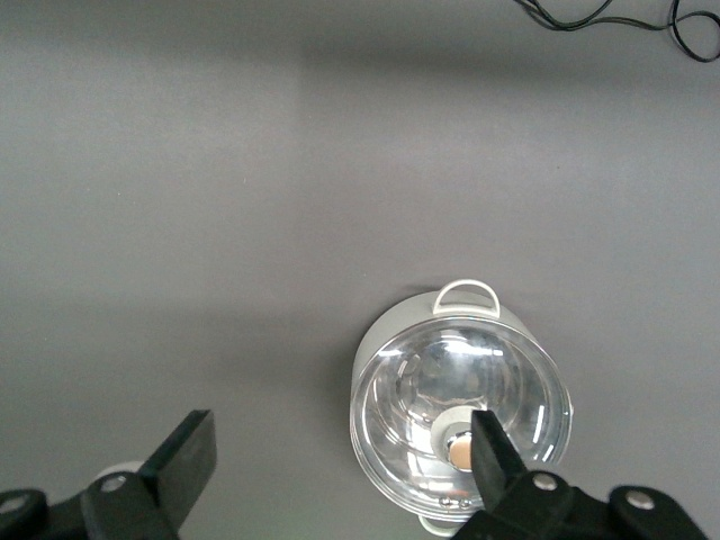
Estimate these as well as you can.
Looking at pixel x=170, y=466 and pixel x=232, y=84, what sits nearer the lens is pixel x=170, y=466.
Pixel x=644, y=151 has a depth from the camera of 545 millimetres.
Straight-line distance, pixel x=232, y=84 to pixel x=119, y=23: 159 millimetres.
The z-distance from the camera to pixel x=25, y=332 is 613 millimetres.
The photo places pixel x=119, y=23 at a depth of 541 millimetres.
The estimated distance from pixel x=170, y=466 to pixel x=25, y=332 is 655 millimetres.
